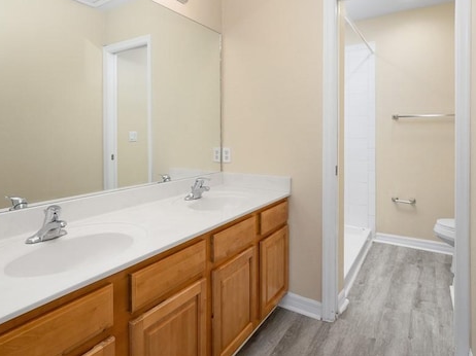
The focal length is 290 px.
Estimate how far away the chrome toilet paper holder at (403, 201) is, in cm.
309.0
